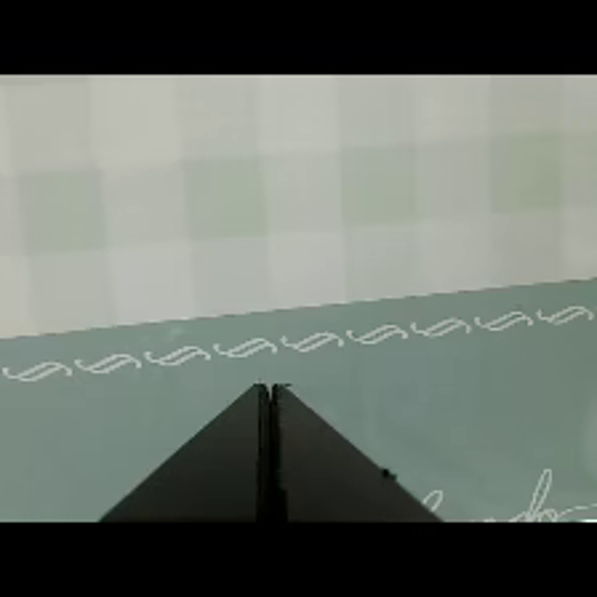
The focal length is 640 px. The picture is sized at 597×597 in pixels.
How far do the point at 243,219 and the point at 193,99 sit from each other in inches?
2.44

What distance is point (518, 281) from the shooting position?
0.341 m

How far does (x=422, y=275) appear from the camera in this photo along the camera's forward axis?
0.335 meters

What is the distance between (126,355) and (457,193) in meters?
0.188

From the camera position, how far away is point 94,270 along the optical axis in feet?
1.032

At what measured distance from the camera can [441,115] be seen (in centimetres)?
32.2

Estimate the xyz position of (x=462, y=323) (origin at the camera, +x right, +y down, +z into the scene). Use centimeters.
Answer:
(9.8, 0.8, 34.2)

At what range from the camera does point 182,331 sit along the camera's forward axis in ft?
1.066

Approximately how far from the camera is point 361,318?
0.335 meters

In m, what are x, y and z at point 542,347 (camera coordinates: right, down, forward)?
(0.144, 0.021, 0.349)

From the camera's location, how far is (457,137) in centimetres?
32.4

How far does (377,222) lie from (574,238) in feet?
0.355

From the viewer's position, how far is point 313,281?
32.8 cm

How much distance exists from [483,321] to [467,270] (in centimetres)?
2.9

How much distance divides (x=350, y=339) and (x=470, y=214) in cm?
9.0

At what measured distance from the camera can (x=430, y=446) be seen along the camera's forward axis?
1.151ft

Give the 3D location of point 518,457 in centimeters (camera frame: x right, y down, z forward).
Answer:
(13.4, 8.3, 35.8)
